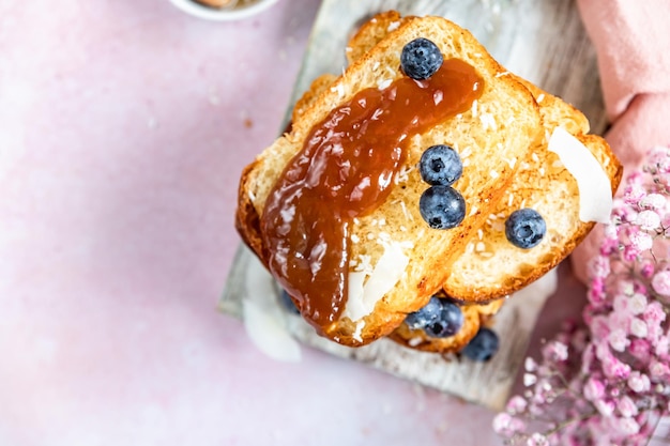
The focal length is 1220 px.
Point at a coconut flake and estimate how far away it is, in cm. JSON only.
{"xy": [267, 317], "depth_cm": 49.9}
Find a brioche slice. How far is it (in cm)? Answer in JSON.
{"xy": [402, 200], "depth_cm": 41.1}
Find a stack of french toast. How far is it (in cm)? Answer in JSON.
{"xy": [422, 190], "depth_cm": 40.9}
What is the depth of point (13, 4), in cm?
51.2
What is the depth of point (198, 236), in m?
0.524
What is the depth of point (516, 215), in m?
0.425
